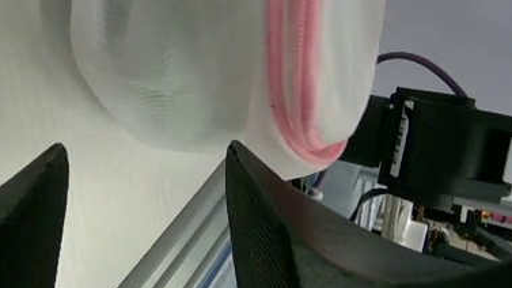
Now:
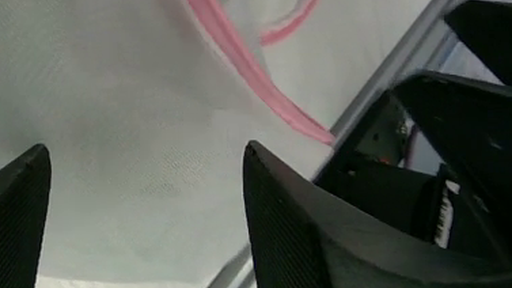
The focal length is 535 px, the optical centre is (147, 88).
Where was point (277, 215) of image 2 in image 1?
on the gripper
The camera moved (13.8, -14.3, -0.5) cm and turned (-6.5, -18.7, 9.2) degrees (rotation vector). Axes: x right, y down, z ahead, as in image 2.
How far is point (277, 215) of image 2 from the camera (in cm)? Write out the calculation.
Same point in image 1: it moves with the camera, so can't triangulate
Estimated depth ≈ 11.1 cm
